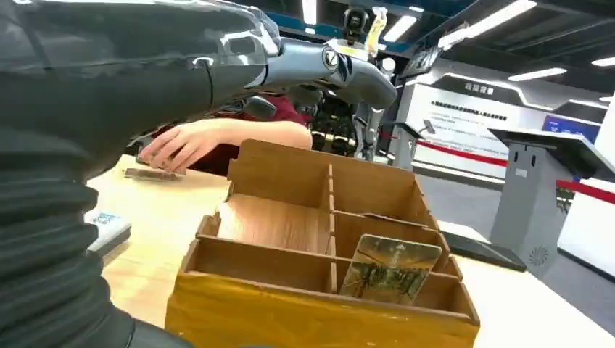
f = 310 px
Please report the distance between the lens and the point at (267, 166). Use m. 0.296 meters
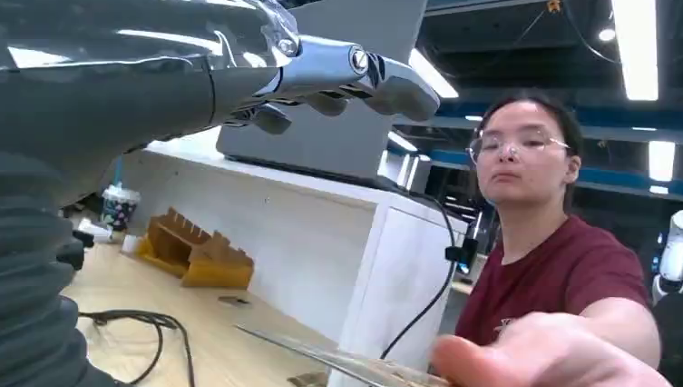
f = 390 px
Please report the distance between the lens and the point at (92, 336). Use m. 0.382 meters
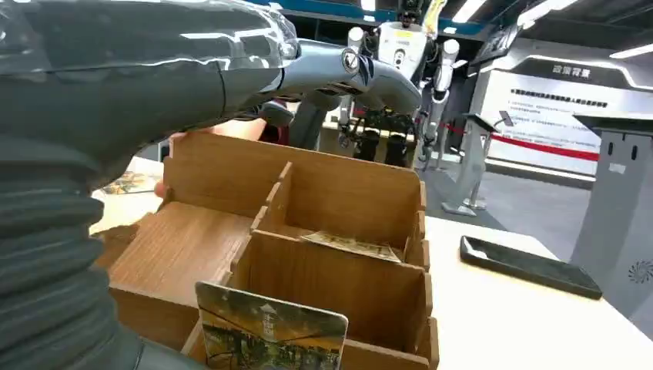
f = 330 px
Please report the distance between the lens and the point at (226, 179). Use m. 0.239 meters
